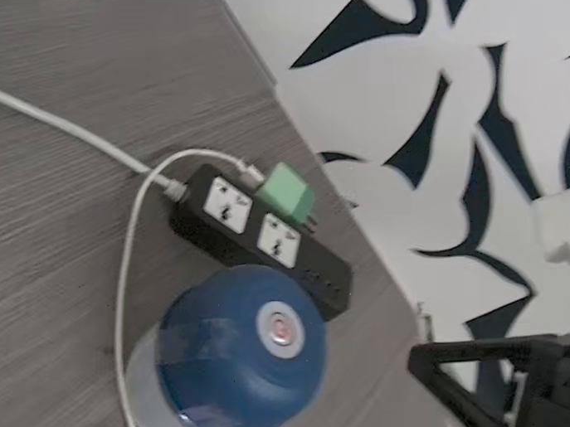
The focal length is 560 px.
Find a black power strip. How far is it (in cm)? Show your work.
Position in the image: (226, 221)
Edge pixels: (187, 194), (348, 301)
Span in pixels = √((348 − 187)² + (301 − 194)²) = 193 px
Physical span ≈ 15.9 cm
Depth = focal length × physical span ÷ span in pixels = 560 × 15.9 ÷ 193 = 46.1 cm
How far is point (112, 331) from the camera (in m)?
0.36
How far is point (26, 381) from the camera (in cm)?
31.9
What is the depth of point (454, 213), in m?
0.57
